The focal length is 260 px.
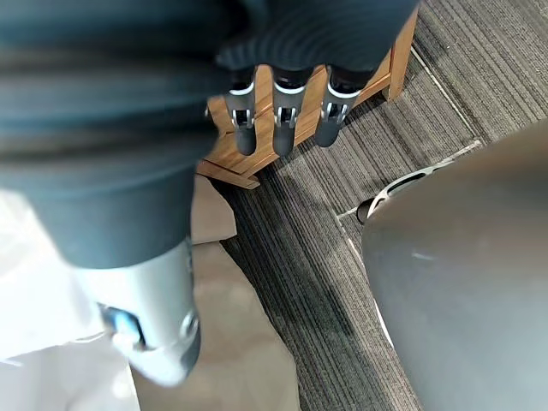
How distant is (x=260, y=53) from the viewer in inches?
2.56

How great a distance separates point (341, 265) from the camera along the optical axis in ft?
1.966

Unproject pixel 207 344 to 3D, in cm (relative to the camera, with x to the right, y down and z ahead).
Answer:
(-6.9, 15.0, 30.0)

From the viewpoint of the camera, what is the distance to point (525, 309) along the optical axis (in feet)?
0.251

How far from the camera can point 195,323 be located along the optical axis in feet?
0.300

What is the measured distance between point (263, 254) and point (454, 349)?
0.569 metres

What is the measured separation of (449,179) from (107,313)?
0.446 ft

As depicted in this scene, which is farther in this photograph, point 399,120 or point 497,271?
point 399,120

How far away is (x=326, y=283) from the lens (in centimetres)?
60.5

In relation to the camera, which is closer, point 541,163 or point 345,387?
point 541,163

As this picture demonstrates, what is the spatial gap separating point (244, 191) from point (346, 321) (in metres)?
0.403

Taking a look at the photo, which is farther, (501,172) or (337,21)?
(501,172)

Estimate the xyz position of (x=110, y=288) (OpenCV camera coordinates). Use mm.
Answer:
(-39, 18, 64)

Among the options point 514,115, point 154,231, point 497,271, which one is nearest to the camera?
point 154,231

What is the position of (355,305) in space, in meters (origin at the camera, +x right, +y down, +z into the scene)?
(0.199, 0.202, 0.581)

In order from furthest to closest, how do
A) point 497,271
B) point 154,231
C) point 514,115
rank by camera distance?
1. point 514,115
2. point 497,271
3. point 154,231

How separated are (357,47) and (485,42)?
71.9 centimetres

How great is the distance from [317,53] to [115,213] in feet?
0.208

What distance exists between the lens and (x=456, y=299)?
94 mm

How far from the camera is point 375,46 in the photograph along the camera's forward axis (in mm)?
69

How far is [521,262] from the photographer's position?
78mm

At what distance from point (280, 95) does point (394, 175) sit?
0.522 m

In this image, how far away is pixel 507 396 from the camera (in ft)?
0.271
